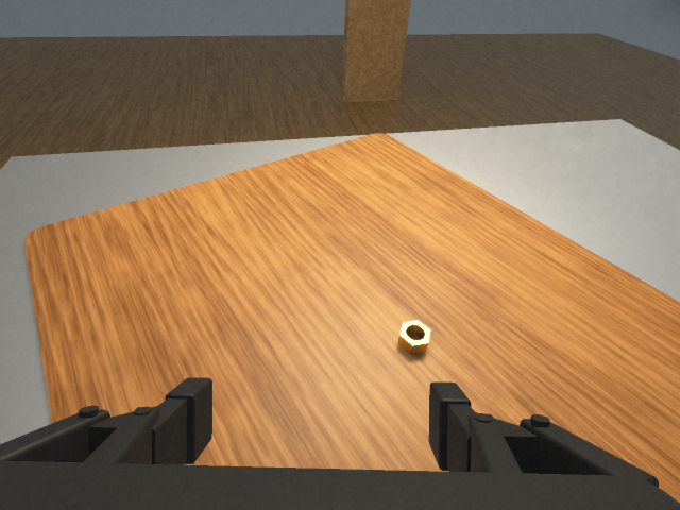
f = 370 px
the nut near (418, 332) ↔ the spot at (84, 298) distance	0.242 meters
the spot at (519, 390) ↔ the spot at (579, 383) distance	0.042 meters
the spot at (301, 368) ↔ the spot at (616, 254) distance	0.303 meters
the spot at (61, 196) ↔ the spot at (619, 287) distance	0.516 meters
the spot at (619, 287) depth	0.305 meters
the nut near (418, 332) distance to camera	0.259 meters
